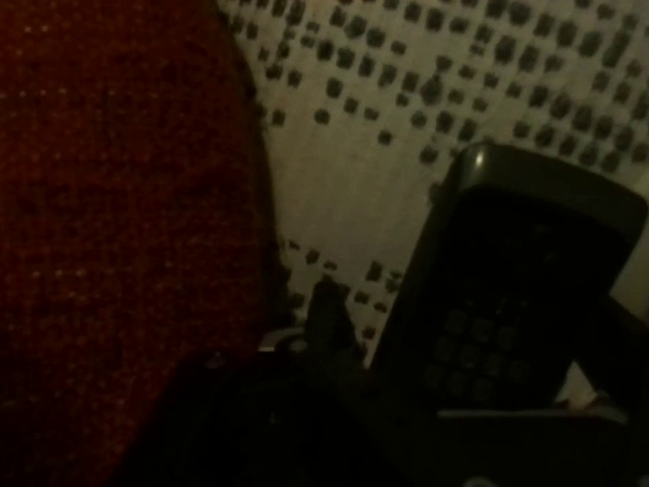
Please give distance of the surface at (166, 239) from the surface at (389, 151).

About 2.6 in

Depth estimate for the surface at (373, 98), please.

About 5.7 in

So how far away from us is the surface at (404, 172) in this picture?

About 5.7 in

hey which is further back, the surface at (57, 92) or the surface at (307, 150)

The surface at (307, 150)

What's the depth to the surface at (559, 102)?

About 5.2 in

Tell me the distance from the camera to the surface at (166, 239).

About 4.9 in

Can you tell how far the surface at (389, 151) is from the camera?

About 5.7 in

